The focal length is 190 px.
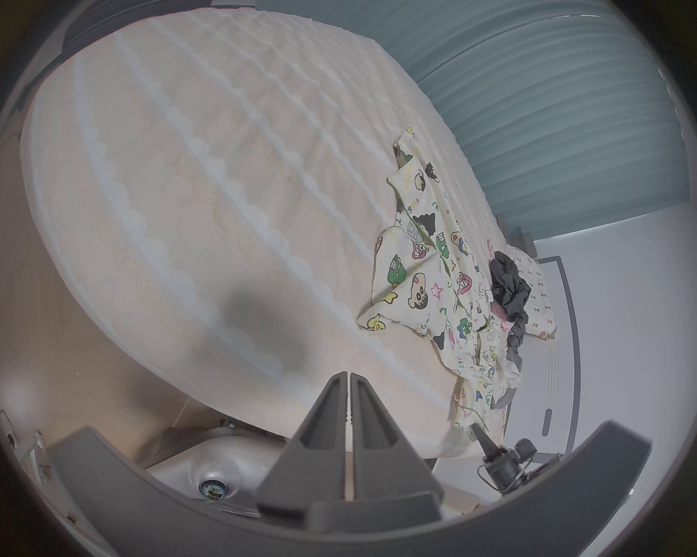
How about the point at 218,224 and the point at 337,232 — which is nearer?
the point at 218,224

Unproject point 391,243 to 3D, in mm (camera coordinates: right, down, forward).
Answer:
(55, -43, 228)

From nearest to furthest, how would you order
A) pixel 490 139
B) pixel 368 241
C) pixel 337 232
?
pixel 337 232, pixel 368 241, pixel 490 139

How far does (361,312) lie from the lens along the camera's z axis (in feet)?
0.639

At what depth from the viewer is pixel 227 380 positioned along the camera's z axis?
0.112 meters

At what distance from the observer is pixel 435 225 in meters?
0.305

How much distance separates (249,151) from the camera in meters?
0.142

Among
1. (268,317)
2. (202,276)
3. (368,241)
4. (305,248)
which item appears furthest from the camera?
(368,241)

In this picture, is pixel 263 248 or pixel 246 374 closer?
pixel 246 374

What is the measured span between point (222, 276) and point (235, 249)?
2.3cm

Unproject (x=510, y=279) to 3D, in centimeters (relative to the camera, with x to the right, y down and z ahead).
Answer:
(64.5, 0.3, 60.1)

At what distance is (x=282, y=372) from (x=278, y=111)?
0.902 ft

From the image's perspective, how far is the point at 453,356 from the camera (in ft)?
0.998

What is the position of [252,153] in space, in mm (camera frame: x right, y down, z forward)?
(-89, -116, 144)

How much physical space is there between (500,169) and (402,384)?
5.586ft

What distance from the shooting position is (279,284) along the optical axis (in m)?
0.146

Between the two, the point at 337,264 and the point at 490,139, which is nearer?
the point at 337,264

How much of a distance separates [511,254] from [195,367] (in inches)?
63.88

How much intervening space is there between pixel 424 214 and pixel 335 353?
26.1 centimetres

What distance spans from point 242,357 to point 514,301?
810 mm

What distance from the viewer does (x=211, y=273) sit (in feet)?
0.380

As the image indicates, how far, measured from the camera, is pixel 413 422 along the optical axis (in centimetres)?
22.6

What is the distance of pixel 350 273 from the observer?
0.636 feet
